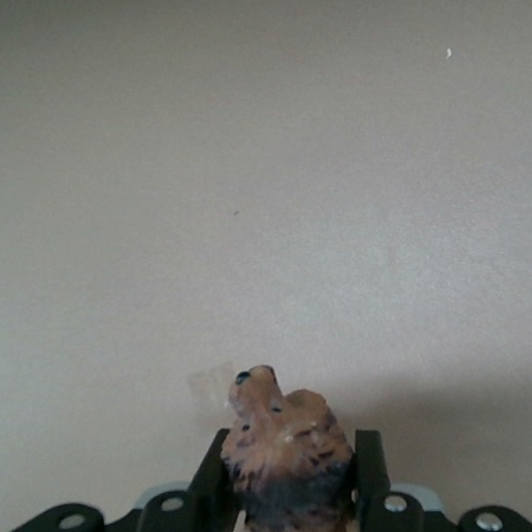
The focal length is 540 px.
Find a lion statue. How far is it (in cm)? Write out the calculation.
Location: (286, 453)
Endpoints: (229, 475), (346, 475)
Apparent size = 346 - 229 = 117 px
Actual size: about 2.8 cm
Distance from the camera = focal length * actual size / apparent size = 540 * 2.8 / 117 = 12.9 cm
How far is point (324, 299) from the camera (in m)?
0.245
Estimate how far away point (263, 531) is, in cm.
12.4
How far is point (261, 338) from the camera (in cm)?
24.6
